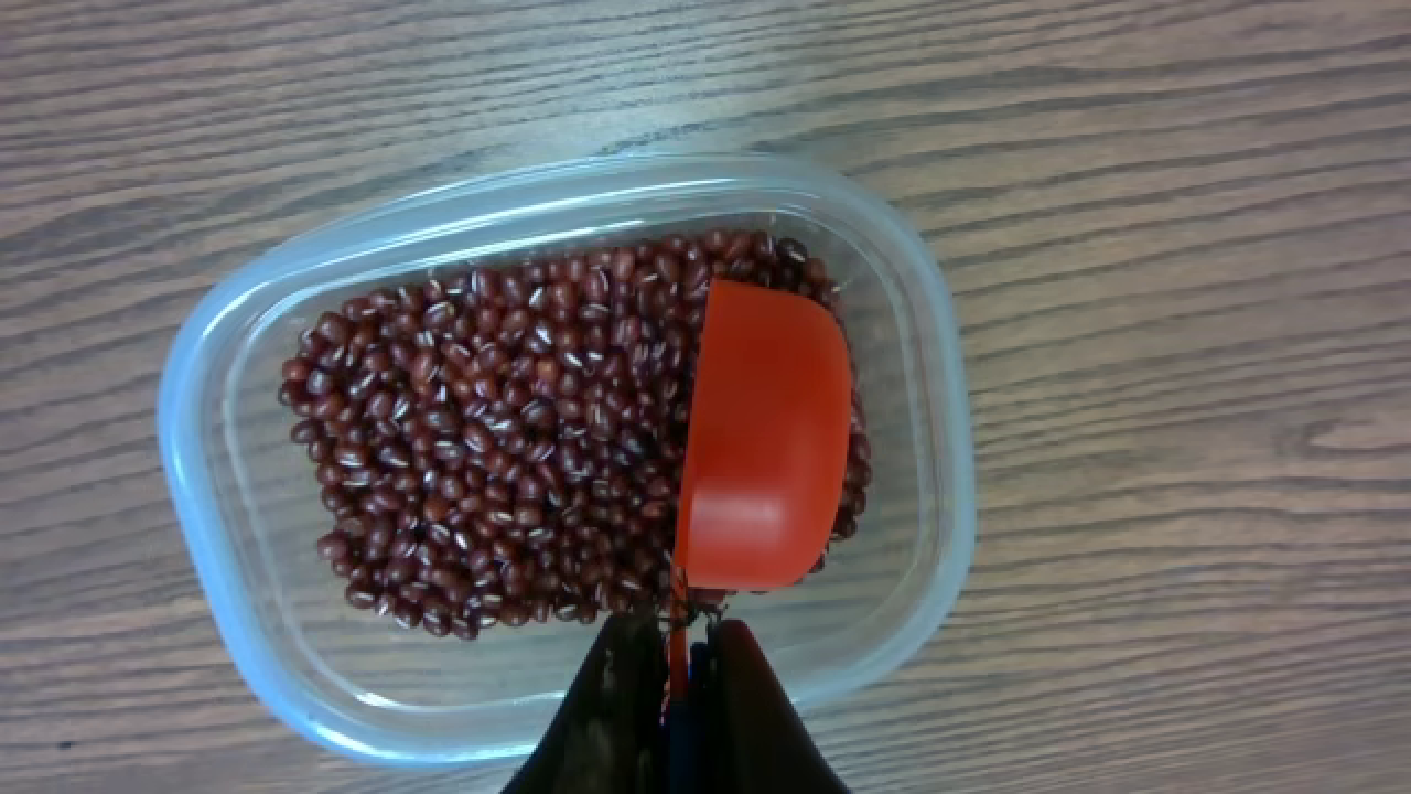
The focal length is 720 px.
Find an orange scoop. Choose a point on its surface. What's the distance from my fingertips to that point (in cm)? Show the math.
Where the fingertips would meet: pixel (698, 656), depth ≈ 9.5 cm
Orange scoop: pixel (772, 400), depth ≈ 12.7 cm
Forward = object depth - fingertip depth = 12.7 - 9.5 = 3.2 cm
Right of the fingertips ≈ 1.3 cm
Down from the fingertips ≈ -3.4 cm
Straight-line distance = sqrt(forward^2 + right^2 + down^2) = sqrt(3.2^2 + 1.3^2 + (-3.4)^2) = 4.8 cm
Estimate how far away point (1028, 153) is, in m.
0.205
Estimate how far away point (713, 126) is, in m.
0.199
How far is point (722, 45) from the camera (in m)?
0.195
